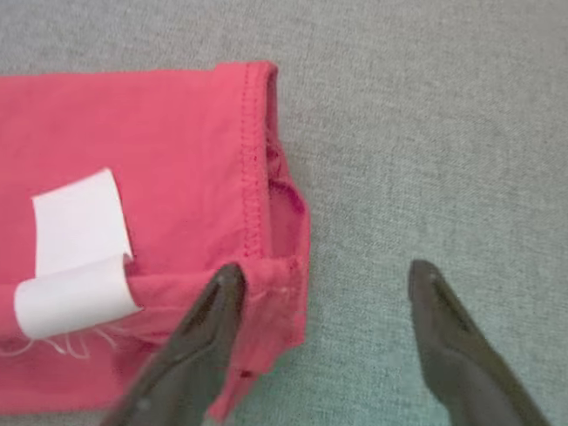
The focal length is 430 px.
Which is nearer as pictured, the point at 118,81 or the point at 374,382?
the point at 374,382

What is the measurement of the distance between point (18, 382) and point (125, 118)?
0.302 feet

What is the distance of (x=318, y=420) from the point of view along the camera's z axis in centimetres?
13.4

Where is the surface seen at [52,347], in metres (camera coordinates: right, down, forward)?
(-0.067, 0.039, 0.128)

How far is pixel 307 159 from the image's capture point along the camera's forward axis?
16.8cm

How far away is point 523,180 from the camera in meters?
0.170

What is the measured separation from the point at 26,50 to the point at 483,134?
190 mm

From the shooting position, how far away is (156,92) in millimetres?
165

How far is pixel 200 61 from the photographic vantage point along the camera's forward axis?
185 mm

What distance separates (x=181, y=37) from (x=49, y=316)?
0.127 meters

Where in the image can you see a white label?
(78, 254)

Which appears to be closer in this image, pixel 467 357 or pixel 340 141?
pixel 467 357

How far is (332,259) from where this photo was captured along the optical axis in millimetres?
153

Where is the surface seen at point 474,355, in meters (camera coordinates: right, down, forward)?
(0.036, 0.027, 0.077)

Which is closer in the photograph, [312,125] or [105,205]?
[105,205]

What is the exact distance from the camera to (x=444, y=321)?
87mm

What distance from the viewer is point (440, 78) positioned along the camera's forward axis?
18.8 cm

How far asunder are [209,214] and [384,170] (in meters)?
0.072
